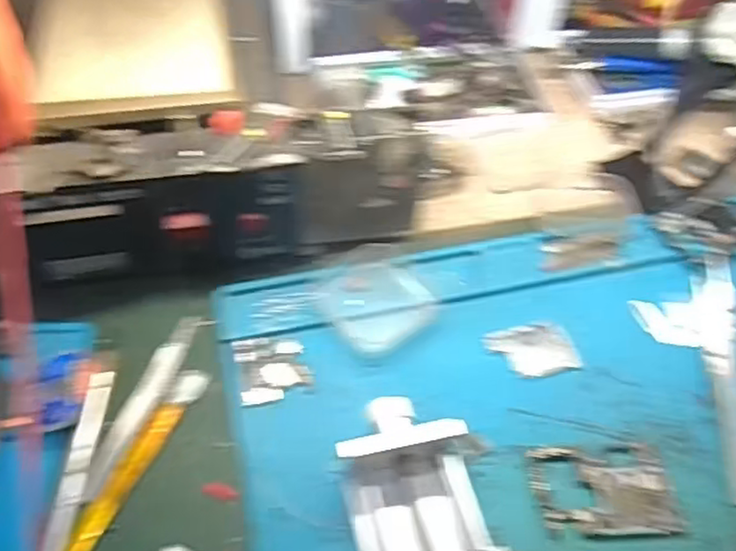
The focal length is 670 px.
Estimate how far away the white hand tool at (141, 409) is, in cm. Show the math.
Edge pixels: (195, 316), (84, 502)
Physical size across the line of sight ≈ 11.9 cm
Size in pixels = √((195 − 84)² + (502 − 316)²) = 217 px
Depth = focal length × physical size / size in pixels = 670 × 11.9 / 217 = 36.7 cm
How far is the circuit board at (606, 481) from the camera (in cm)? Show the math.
Edge pixels: (532, 495), (673, 488)
Physical size across the line of sight ≈ 7.1 cm
Size in pixels = √((673 − 532)² + (495 − 488)²) = 141 px
Depth = focal length × physical size / size in pixels = 670 × 7.1 / 141 = 33.7 cm
